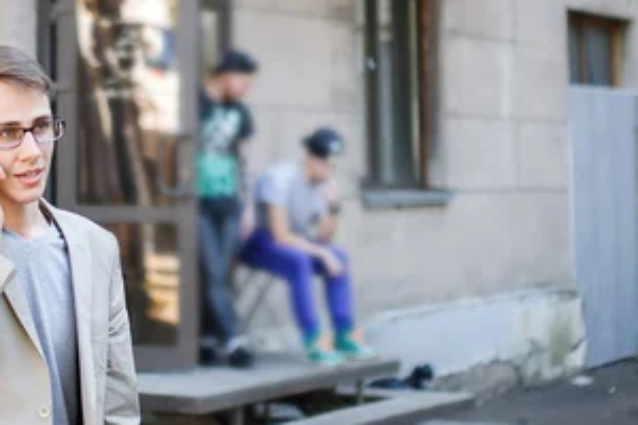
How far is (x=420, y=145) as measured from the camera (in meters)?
11.7

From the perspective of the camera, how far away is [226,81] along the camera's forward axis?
28.8 ft

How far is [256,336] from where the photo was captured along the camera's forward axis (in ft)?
31.3

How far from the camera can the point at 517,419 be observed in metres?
10.8

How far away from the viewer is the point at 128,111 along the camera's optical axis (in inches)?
326

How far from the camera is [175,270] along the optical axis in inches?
326

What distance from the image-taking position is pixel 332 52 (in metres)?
10.4

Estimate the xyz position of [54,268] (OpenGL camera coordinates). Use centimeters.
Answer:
(-45, -10, -273)

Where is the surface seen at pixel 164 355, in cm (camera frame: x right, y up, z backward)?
(-80, -75, -831)

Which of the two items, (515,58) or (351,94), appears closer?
(351,94)

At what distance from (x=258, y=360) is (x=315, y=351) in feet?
1.09

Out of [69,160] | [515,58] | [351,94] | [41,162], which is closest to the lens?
[41,162]

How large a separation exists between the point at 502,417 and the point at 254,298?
2338mm

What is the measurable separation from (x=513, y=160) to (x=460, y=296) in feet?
4.54

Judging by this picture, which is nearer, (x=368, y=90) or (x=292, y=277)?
(x=292, y=277)

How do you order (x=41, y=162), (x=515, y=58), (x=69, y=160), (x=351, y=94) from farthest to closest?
(x=515, y=58) → (x=351, y=94) → (x=69, y=160) → (x=41, y=162)

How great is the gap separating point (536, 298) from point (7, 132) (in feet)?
33.4

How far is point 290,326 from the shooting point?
981cm

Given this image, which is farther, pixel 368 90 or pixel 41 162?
pixel 368 90

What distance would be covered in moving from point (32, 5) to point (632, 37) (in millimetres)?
7998

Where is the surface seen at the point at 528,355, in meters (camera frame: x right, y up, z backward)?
(1.61, -1.10, -12.41)

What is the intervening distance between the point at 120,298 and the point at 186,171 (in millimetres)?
5330

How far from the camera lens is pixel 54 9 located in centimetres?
809
